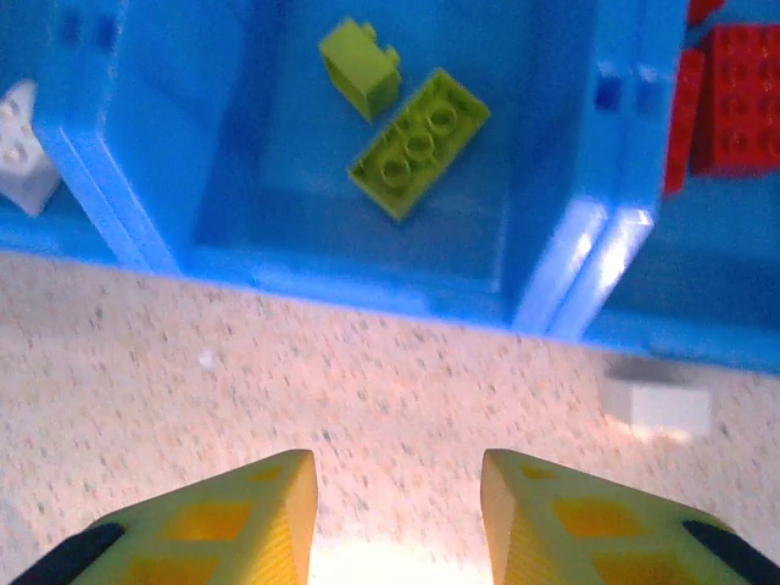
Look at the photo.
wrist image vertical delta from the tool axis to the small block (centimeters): up: 7.1
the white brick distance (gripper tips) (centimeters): 25.4
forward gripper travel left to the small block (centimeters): 16.6
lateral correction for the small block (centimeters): left: 1.6
